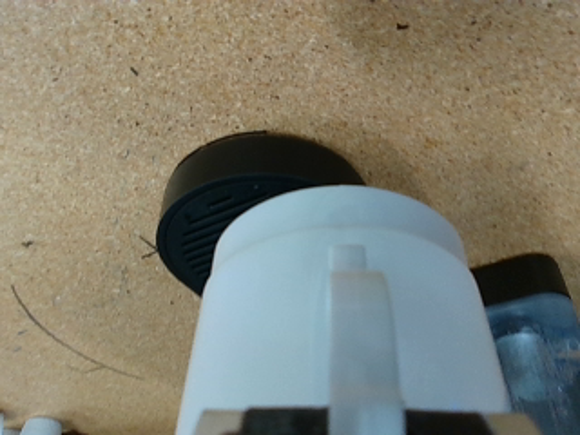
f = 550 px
1. Can you tell how far the spot at pixel (466,229) is from the camera?
1) 50.8 cm
2) 34.0 cm
3) 22.7 cm
2)
2. Compute the depth of the spot at pixel (145,115) in camera coordinates.
1) 3.2 cm
2) 6.5 cm
3) 27.1 cm
4) 13.3 cm
3)
3. Can you tell how far the spot at pixel (231,111) is from the camera?
1) 14.0 cm
2) 26.9 cm
3) 99.1 cm
4) 51.7 cm
2)
4. What's the depth to the spot at pixel (162,176)?
1) 30.3 cm
2) 18.1 cm
1)
5. Quick one: depth of the spot at pixel (444,98)?
1) 114.2 cm
2) 26.6 cm
3) 55.1 cm
2)
